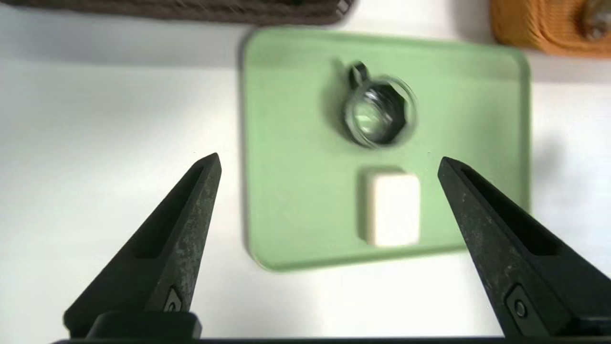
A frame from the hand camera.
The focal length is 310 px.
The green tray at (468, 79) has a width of 10.7 in.
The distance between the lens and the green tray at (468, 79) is 16.0 in.
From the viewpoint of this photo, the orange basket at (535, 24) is 12.9 in away.
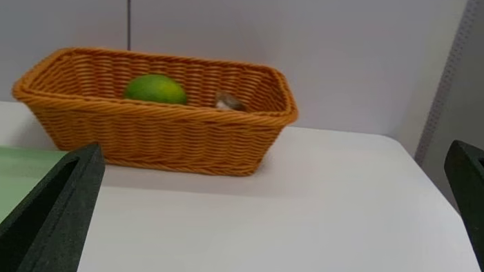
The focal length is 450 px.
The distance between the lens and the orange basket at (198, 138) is 18.3 in.
